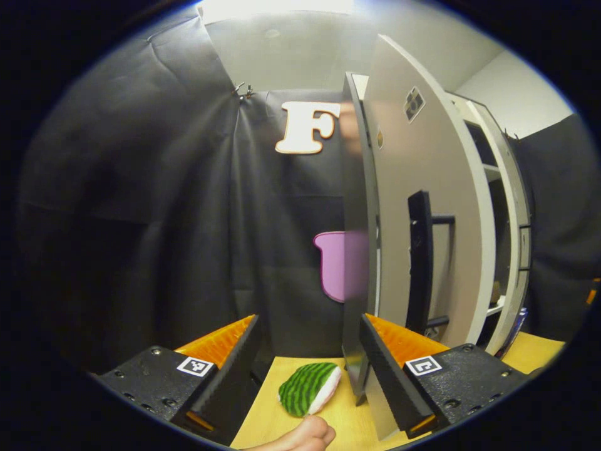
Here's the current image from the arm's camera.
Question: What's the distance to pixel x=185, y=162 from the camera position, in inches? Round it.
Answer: The camera is 17 inches from pixel x=185, y=162.

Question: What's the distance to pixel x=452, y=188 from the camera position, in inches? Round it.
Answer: The camera is 5 inches from pixel x=452, y=188.

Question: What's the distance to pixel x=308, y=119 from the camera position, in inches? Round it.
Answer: The camera is 27 inches from pixel x=308, y=119.

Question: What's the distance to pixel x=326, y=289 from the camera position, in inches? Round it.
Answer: The camera is 26 inches from pixel x=326, y=289.

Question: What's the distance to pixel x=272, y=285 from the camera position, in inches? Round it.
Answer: The camera is 26 inches from pixel x=272, y=285.

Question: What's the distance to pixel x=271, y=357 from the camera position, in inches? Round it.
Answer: The camera is 25 inches from pixel x=271, y=357.

